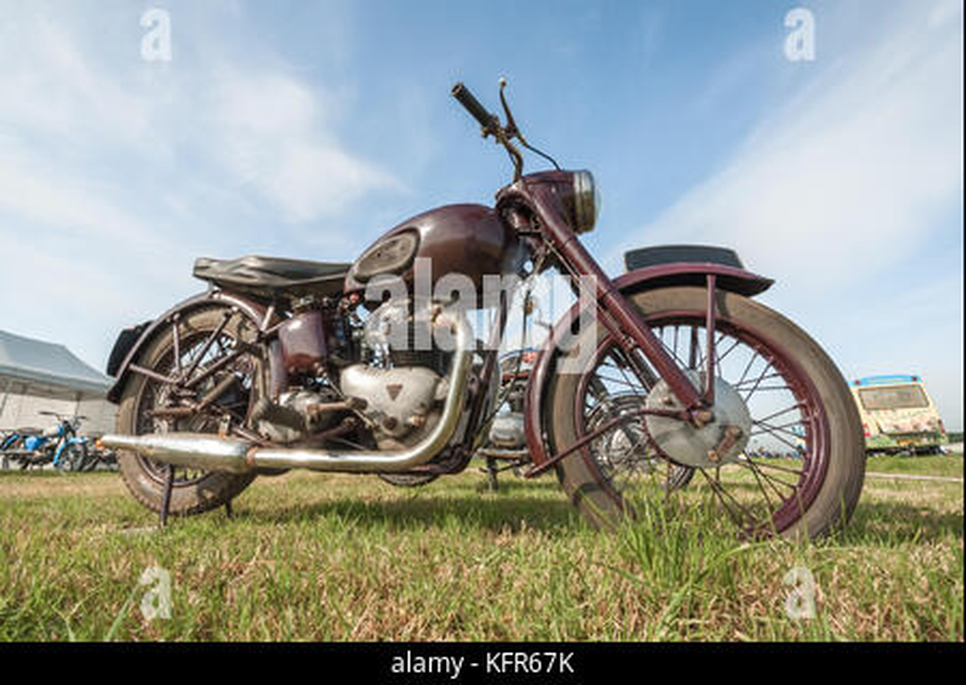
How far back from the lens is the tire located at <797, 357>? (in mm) 1200mm
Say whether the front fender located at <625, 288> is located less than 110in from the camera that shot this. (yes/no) Yes
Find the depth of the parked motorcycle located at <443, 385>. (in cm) 135.8cm
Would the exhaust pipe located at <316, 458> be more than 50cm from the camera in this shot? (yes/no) Yes
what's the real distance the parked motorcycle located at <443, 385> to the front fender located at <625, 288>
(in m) 0.526m
